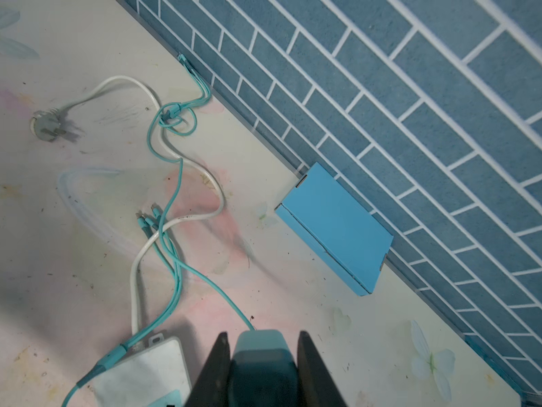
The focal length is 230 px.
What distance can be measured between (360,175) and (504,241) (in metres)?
0.209

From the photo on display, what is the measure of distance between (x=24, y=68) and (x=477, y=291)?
78.5 centimetres

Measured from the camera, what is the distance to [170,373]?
0.222 m

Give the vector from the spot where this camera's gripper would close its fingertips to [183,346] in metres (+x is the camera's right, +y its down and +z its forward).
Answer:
(-0.099, 0.104, 0.166)

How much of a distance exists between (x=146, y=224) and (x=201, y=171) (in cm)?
11.7

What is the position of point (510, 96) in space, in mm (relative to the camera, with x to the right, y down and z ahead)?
(253, -106, 260)

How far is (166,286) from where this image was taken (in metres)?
0.279

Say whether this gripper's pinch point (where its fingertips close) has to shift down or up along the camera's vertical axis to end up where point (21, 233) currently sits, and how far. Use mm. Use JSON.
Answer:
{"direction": "up", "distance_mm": 22}

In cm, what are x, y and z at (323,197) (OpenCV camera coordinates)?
(9.3, -0.9, 41.6)

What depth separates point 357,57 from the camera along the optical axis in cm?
31.7

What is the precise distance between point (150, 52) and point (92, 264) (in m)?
0.382

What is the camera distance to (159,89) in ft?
1.334

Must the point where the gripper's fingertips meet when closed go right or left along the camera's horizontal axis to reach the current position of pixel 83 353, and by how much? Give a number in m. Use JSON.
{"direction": "left", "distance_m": 0.190}

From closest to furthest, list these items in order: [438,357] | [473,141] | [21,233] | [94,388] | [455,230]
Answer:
[94,388] < [21,233] < [473,141] < [455,230] < [438,357]

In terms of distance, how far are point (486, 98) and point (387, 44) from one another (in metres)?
0.123

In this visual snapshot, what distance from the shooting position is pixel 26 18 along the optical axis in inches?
14.14

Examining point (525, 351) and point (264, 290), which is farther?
point (525, 351)

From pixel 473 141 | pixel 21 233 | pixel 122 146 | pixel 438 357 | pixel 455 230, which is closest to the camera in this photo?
pixel 21 233

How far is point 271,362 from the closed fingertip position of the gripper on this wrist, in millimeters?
23

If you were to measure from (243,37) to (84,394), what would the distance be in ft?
1.610

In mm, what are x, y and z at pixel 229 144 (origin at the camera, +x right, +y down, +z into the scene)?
(-77, -99, 417)

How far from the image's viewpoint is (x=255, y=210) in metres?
0.381

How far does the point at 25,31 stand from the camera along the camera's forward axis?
1.143 ft

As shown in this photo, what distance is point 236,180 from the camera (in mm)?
391

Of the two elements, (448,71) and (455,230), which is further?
(455,230)

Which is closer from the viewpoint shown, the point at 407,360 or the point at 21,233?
the point at 21,233

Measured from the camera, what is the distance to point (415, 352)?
0.392 meters
